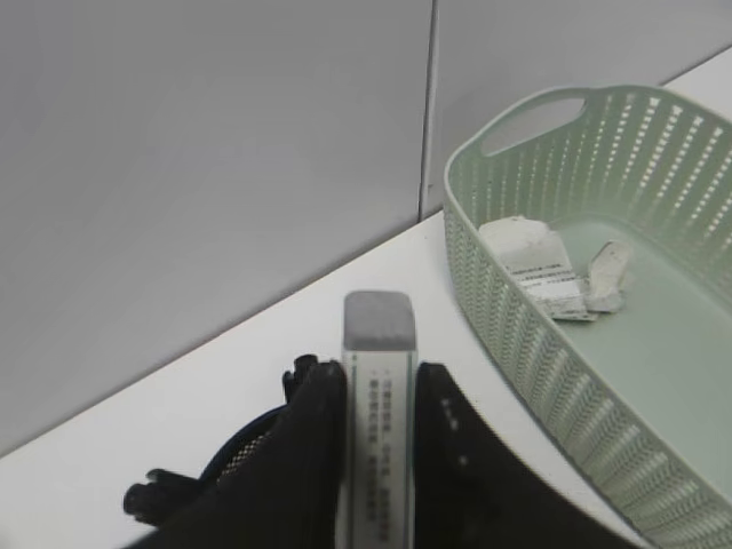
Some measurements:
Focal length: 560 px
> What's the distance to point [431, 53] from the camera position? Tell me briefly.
Somewhere near 28 cm.
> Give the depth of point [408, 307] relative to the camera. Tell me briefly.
The camera is 13 cm from point [408, 307].
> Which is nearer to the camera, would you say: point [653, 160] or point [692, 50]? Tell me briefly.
Point [653, 160] is closer to the camera.
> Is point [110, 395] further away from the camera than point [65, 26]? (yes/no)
Yes
